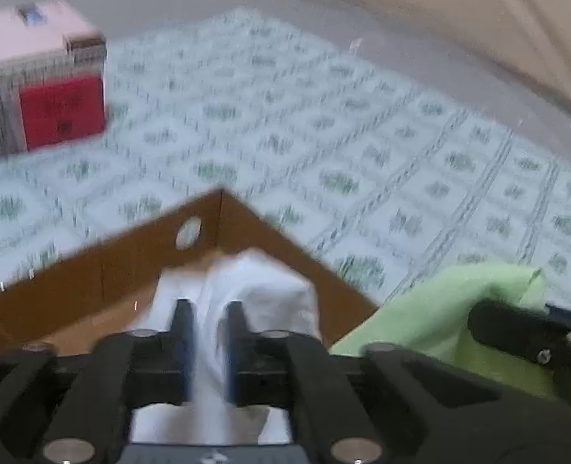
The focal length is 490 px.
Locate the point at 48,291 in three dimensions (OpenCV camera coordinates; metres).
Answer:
(-0.145, 0.039, 0.278)

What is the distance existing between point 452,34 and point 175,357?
3.781ft

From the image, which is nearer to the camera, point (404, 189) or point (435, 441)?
point (435, 441)

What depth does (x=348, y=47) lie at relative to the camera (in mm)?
880

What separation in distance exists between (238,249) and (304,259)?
0.07m

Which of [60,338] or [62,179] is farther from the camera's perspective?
[62,179]

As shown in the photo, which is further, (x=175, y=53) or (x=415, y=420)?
(x=175, y=53)

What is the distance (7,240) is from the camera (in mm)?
358

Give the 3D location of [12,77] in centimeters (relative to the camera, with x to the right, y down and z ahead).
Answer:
(-26.1, -14.8, 40.4)

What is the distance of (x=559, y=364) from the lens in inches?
5.76

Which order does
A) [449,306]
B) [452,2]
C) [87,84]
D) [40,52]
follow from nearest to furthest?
[449,306] < [40,52] < [87,84] < [452,2]

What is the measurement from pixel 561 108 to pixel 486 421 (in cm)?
111.8

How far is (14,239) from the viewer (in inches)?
14.21

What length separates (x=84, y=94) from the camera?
1.524ft

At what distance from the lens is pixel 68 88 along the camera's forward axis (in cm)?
44.9

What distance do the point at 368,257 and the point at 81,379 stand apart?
1.251 ft

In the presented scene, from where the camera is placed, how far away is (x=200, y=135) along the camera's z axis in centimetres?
53.4

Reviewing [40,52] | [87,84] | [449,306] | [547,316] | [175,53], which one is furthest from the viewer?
[175,53]

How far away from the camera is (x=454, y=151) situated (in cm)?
65.0

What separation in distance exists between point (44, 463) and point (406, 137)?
645mm

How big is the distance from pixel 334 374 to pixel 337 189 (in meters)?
0.44

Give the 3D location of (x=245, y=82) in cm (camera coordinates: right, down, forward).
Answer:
(-5.4, -21.0, 66.8)

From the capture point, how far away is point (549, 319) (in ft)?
0.52
